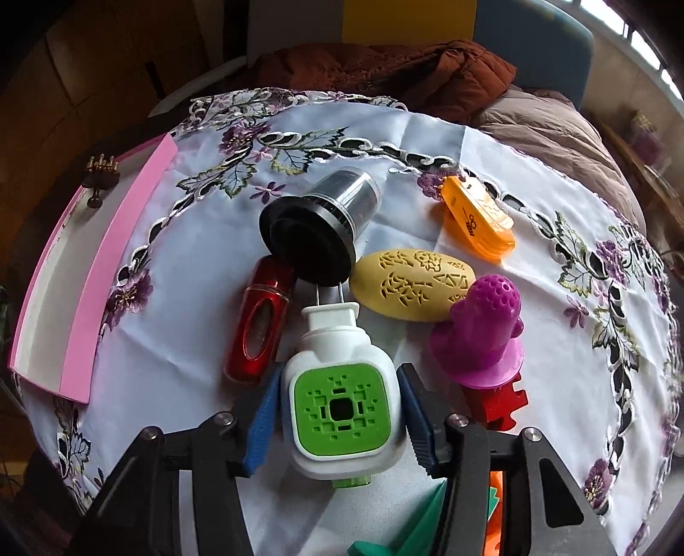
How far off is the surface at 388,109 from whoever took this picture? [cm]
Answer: 26.1 cm.
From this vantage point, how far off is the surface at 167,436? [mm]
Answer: 67 mm.
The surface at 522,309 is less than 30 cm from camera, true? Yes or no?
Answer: Yes.
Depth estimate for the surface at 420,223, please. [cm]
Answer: 17.9 cm.
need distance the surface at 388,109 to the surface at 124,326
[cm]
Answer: 35.6 cm.
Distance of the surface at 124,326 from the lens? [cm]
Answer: 14.5 cm.
